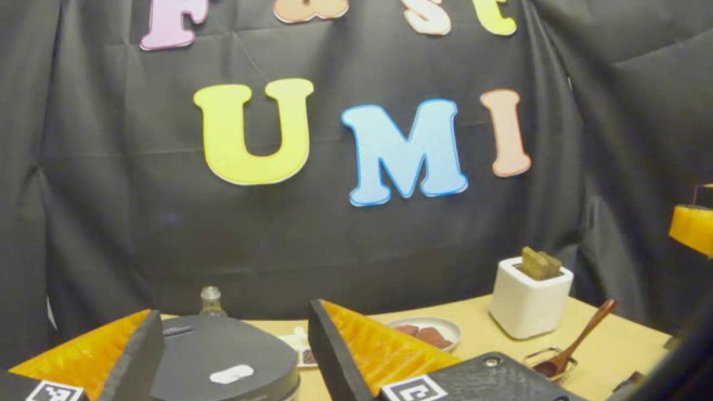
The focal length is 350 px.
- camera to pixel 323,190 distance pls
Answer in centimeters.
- 97.5cm
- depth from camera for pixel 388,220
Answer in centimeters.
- 101.4cm
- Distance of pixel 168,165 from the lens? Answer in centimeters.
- 87.5cm
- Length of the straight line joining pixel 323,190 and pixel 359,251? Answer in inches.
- 9.0in
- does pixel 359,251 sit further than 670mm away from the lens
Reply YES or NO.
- YES
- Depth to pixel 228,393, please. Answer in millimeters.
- 309mm
